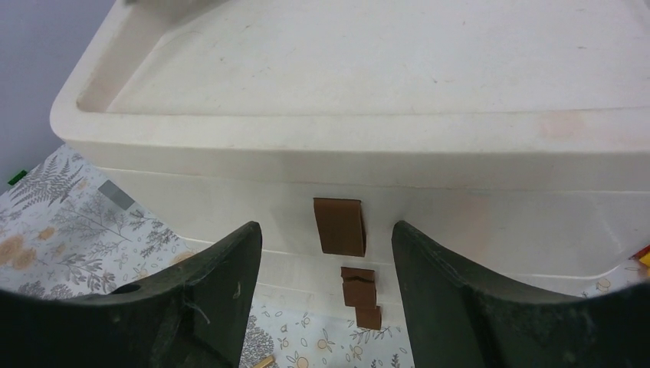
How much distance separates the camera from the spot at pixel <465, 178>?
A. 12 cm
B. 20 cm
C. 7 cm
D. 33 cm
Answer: A.
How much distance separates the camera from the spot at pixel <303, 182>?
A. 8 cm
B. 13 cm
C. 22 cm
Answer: B.
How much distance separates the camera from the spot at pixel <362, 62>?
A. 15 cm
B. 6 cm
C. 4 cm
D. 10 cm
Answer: A.
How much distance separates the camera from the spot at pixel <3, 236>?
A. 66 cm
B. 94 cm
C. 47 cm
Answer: C.
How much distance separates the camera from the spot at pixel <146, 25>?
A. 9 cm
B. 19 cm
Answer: B.
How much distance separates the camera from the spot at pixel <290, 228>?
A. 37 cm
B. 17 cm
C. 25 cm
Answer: B.
